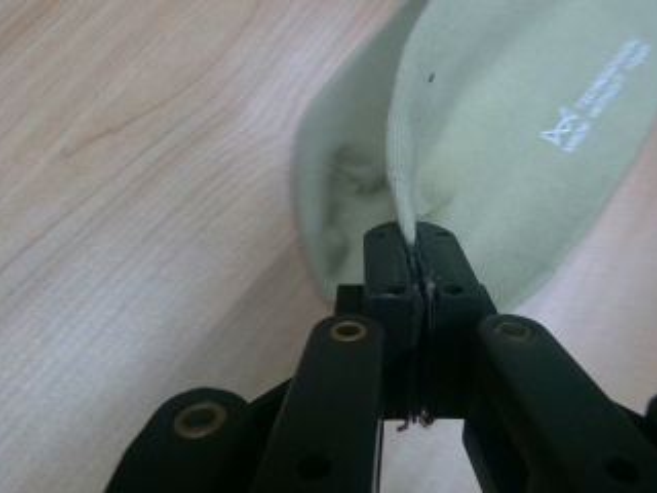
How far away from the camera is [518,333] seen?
0.071 meters

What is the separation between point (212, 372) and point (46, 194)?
0.077m

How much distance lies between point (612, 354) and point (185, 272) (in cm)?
14.0

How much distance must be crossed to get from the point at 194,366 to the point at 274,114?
86mm

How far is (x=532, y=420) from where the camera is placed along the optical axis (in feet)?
0.176

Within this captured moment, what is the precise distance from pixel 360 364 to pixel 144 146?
11.8 centimetres

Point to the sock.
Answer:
(501, 132)

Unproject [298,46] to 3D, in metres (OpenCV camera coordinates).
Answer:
(-0.010, -0.071, 0.160)

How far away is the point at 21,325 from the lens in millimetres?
136

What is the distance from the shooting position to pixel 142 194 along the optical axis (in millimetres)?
146

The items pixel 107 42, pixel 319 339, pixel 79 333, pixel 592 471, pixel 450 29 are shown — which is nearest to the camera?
pixel 592 471

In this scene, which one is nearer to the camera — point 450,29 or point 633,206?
point 450,29

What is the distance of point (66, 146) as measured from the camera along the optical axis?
5.87 inches

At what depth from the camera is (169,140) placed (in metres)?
0.151

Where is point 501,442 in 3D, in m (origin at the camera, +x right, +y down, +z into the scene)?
(0.027, 0.030, 0.066)

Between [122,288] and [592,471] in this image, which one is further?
[122,288]

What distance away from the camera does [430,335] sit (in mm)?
78

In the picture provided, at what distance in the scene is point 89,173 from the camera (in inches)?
5.80
